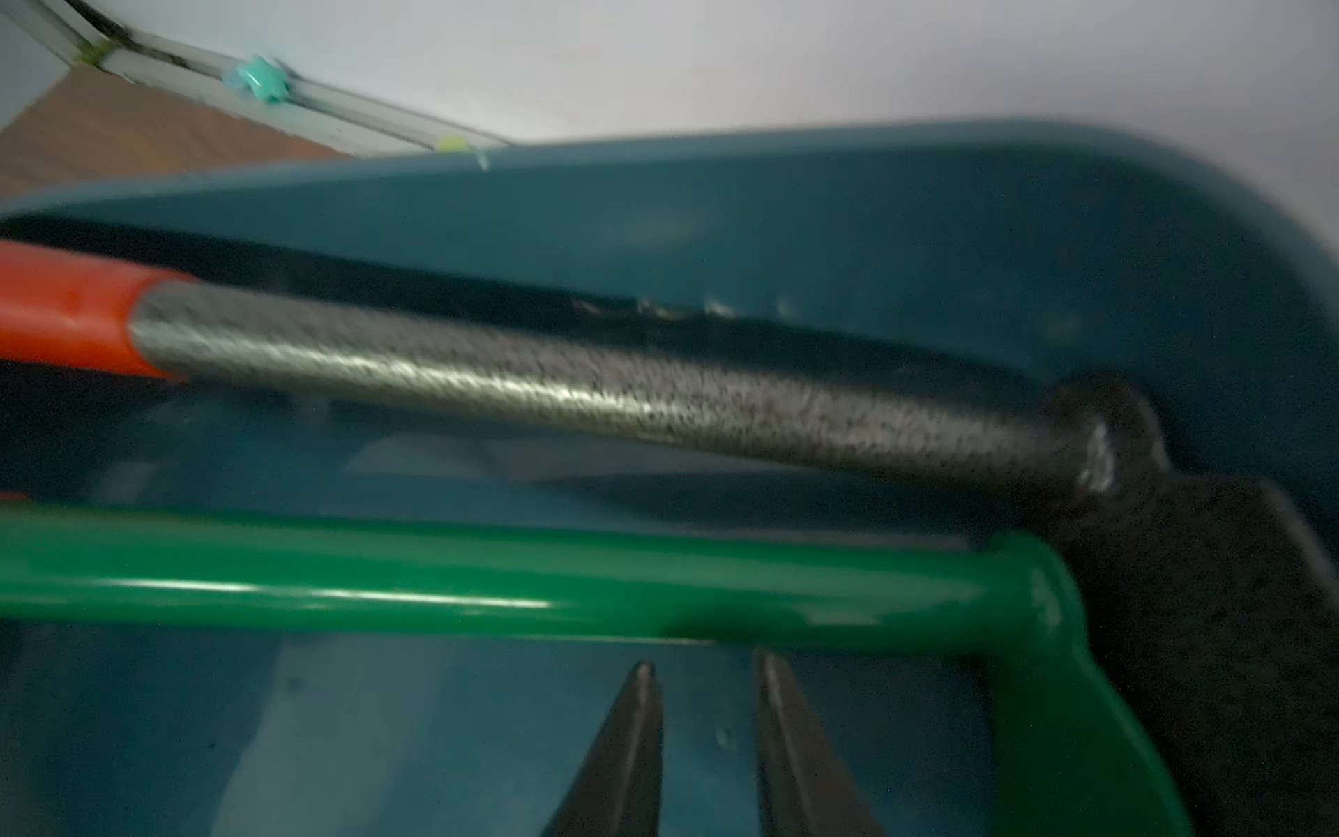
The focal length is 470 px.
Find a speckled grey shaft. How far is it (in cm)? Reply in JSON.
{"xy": [248, 338], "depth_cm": 10.8}
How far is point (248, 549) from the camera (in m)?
0.099
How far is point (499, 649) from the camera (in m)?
0.144
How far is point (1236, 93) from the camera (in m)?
0.099
